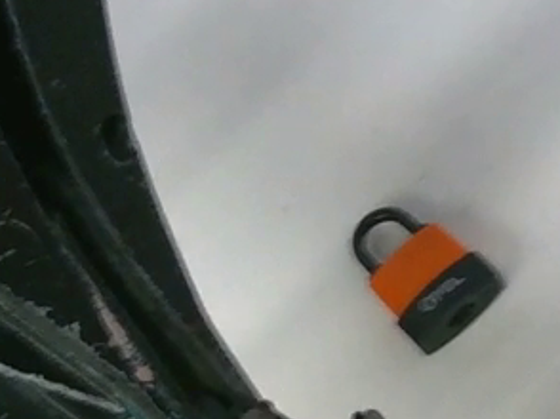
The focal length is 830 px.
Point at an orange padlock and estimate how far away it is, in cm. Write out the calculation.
Location: (435, 282)
Endpoints: (385, 302), (451, 236)
Span in the image = √((451 − 385)² + (302 − 236)²) = 93 px
Real span ≈ 4.0 cm
Depth = focal length × real span ÷ span in the image = 830 × 4.0 ÷ 93 = 35.7 cm
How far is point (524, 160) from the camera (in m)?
0.372
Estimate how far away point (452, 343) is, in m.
0.358
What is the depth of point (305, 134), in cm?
42.3
